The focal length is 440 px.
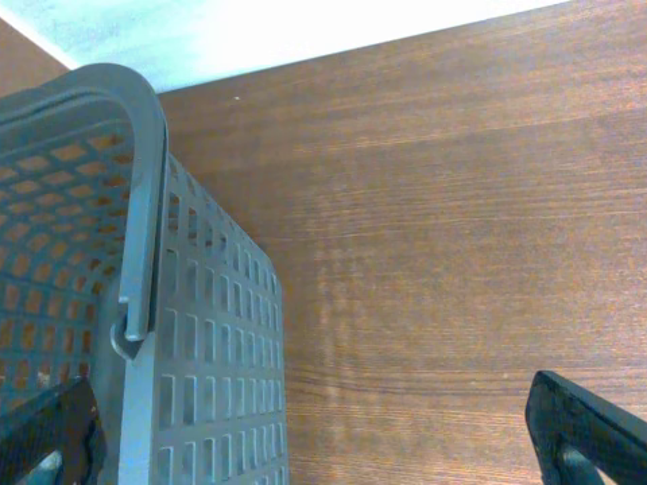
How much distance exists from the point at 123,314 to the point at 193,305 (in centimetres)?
7.0

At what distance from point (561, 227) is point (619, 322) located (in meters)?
0.098

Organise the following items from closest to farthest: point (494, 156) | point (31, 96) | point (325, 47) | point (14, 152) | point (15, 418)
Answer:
point (15, 418) < point (31, 96) < point (14, 152) < point (494, 156) < point (325, 47)

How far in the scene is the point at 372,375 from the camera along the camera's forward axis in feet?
1.425

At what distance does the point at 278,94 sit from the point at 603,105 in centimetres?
37.6

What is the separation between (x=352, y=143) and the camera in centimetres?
52.6

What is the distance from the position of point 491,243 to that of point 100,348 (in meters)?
0.464

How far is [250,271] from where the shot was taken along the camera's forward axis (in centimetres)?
38.8

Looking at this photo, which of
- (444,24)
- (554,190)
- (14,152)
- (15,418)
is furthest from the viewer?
(444,24)

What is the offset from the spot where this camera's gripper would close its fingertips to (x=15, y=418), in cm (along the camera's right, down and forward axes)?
(-4.9, -0.4, -2.3)

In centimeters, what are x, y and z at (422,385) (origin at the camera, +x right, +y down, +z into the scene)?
(9.4, 13.6, 41.6)

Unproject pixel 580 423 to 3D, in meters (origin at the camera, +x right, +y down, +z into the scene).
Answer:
(0.046, 0.032, 0.078)

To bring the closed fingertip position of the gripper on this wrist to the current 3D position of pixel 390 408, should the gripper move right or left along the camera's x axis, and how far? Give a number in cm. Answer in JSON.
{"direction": "right", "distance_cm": 6.6}

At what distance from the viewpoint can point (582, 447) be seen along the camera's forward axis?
7.7cm

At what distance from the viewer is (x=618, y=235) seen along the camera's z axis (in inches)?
15.80

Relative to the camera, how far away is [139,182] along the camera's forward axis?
228 mm

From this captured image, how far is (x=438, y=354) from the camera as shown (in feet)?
1.377

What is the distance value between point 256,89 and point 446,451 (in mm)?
494

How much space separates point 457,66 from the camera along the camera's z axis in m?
0.510

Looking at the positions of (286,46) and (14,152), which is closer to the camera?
(14,152)

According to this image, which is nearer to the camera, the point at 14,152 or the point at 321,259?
the point at 14,152

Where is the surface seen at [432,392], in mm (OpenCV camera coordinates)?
(102, 141, 411)

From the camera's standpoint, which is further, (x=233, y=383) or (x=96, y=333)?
(x=96, y=333)

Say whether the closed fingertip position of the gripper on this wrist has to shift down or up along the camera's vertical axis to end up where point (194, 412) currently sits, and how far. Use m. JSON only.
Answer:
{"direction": "down", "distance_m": 0.064}

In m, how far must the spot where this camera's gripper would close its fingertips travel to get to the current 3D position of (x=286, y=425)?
0.382

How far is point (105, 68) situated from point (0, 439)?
249mm

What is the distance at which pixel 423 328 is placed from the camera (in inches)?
17.01
